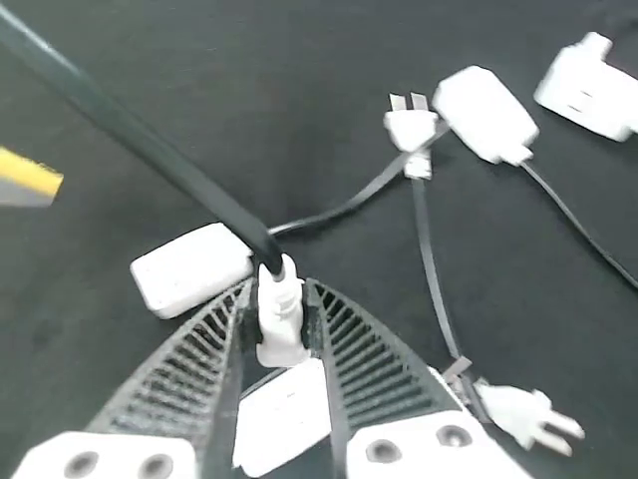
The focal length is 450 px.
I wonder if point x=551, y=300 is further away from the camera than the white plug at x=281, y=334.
Yep.
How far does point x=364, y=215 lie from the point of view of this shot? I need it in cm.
Roughly 24.7 centimeters.
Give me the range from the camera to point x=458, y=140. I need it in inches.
Roughly 10.5 inches.
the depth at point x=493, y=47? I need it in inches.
Roughly 11.7 inches.
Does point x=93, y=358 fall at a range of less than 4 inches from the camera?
Nope.
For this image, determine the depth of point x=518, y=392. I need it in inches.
Roughly 7.9 inches.
